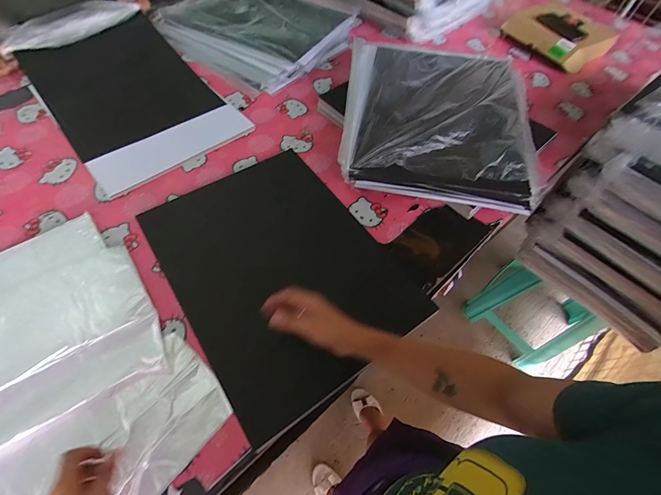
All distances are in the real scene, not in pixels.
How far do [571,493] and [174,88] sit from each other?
1153 mm

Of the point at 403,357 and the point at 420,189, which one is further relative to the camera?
the point at 420,189

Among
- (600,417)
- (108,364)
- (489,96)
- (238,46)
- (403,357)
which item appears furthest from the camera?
(238,46)

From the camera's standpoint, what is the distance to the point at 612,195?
0.82 m

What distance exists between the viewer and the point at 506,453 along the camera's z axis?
10.87 inches

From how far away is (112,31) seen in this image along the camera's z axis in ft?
3.38

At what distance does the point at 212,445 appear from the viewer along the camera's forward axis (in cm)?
48.4

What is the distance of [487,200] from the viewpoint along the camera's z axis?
716 mm

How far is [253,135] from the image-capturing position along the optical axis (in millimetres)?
856

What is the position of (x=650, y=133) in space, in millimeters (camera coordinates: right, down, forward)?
(756, -270, 763)

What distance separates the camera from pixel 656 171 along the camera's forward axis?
0.75 m

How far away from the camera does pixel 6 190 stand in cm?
72.5

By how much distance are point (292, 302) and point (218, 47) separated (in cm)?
91.7

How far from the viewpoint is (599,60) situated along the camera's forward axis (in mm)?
1563

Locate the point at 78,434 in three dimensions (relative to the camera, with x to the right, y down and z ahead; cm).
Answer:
(-37.6, 27.9, 48.1)

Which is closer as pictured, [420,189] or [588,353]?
[420,189]

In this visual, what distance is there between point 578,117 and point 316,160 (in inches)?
36.58

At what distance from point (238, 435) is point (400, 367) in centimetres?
26.8

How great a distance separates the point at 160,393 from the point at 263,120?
2.299 feet

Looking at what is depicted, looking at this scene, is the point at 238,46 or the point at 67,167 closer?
the point at 67,167

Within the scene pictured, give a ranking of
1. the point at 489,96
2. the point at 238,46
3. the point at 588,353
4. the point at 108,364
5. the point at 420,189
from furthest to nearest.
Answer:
the point at 588,353 > the point at 238,46 > the point at 489,96 > the point at 420,189 > the point at 108,364

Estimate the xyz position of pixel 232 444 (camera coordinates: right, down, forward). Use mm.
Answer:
(-146, 296, 485)

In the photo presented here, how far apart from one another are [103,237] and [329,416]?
107.0cm
